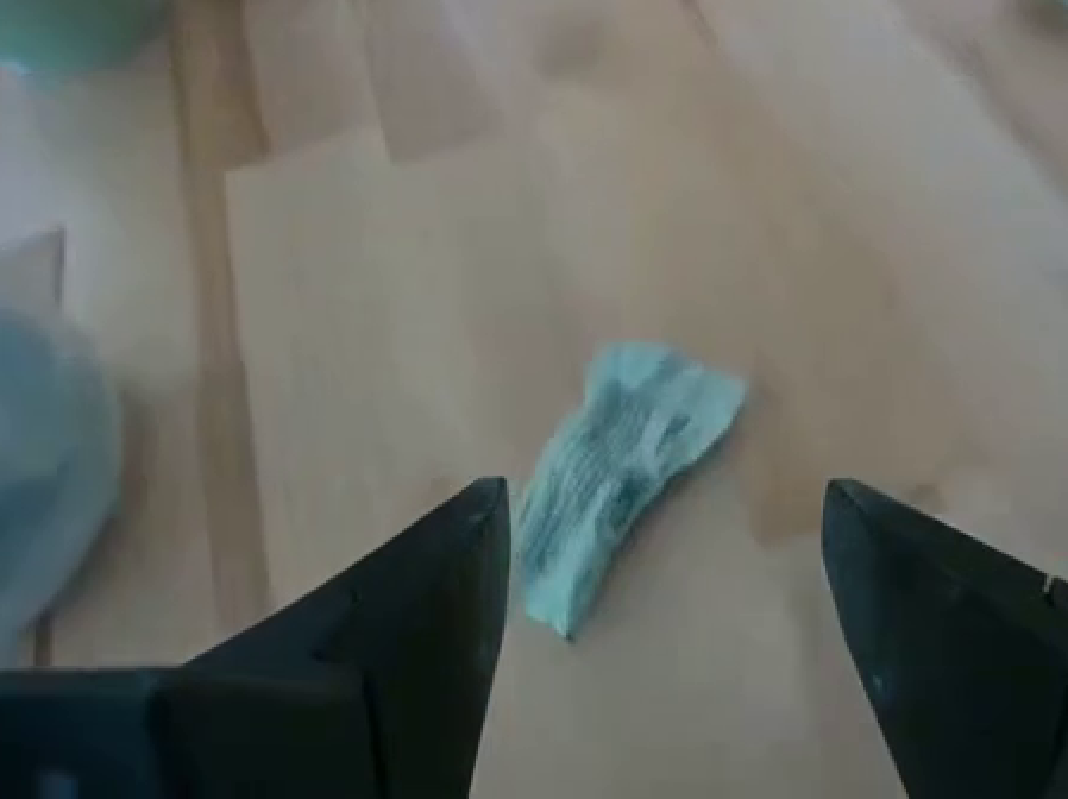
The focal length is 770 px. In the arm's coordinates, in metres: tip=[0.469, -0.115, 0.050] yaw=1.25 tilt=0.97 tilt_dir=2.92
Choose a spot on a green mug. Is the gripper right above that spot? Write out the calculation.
Green mug: at (51, 3)
Spot straight below the gripper: (683, 600)
Error right in the image ≈ -0.161 m
Error up in the image ≈ 0.157 m
Image right, in the arm's axes = (cos(yaw), sin(yaw)) = (cos(1.25), sin(1.25)) = (0.315, 0.949)
Image up, in the arm's axes = (-sin(yaw), cos(yaw)) = (-0.949, 0.315)
Move = error right * image right + error up * image up = -0.161 * (0.315, 0.949) + 0.157 * (-0.949, 0.315) = (-0.200, -0.103) m
New position = tip + move = (0.469, -0.115) + (-0.200, -0.103) = (0.269, -0.218) m
Distance to move = sqrt((-0.200)^2 + (-0.103)^2) = 0.225 m
Lined up (within 0.02 m)? 0.225 >= 0.02, so no
